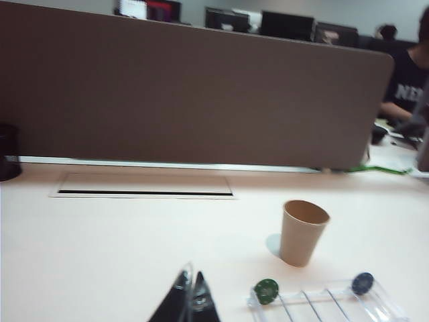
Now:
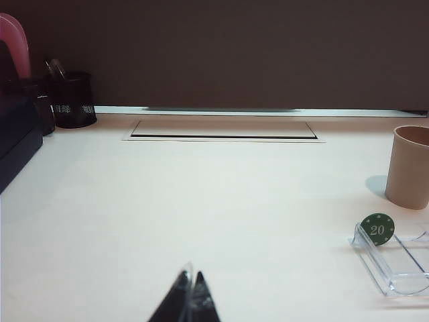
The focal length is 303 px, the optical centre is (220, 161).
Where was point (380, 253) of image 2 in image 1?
[265, 313]
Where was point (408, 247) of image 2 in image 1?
[289, 304]
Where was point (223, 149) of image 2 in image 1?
[149, 208]
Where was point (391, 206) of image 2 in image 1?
[282, 265]
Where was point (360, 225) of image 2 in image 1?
[254, 289]
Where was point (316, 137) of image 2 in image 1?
[231, 193]
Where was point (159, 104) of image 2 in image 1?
[88, 156]
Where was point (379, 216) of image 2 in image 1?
[267, 281]
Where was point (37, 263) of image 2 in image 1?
out of view
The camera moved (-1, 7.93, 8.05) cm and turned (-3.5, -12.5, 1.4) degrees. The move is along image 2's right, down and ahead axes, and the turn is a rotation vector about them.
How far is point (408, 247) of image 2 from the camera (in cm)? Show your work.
In image 1: (289, 304)
Lens distortion: small
Corrected for the turn = (289, 304) rotated by (3.5, 12.5, -1.4) degrees = (364, 289)
Parallax in x = 364 - 408 = -44 px
Pixels from centre = 364 - 220 = 144 px
Depth = (focal length * move right - pixels from centre * move ahead) / parallax = (303 * (-1) - 144 * 8.05) / (-44) = (-303 - 1159.2) / (-44) = -1462.2 / (-44) = 33.2 cm
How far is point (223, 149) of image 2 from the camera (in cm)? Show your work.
In image 1: (149, 208)
Lens distortion: small
Corrected for the turn = (149, 208) rotated by (3.5, 12.5, -1.4) degrees = (218, 189)
Parallax in y = 189 - 149 = 40 px
Pixels from centre = 189 - 161 = 28 px
Depth = (focal length * move down - pixels from centre * move ahead) / parallax = (303 * 7.93 - 28 * 8.05) / 40 = (2402.79 - 225.4) / 40 = 2177.39 / 40 = 54.4 cm
